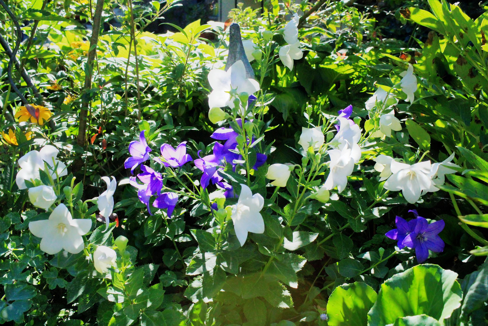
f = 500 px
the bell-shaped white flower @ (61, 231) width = 5.8 centimeters
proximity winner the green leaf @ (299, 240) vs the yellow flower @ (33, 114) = the green leaf
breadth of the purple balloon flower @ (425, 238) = 5.9 centimeters
